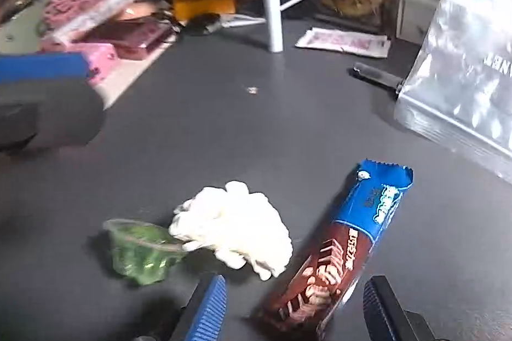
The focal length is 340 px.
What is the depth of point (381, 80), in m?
0.248
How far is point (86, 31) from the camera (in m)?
0.274
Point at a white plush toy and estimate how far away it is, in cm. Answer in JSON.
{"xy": [234, 221], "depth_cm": 14.5}
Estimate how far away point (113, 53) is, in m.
0.279
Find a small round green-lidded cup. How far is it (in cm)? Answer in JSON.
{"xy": [146, 252], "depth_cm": 13.8}
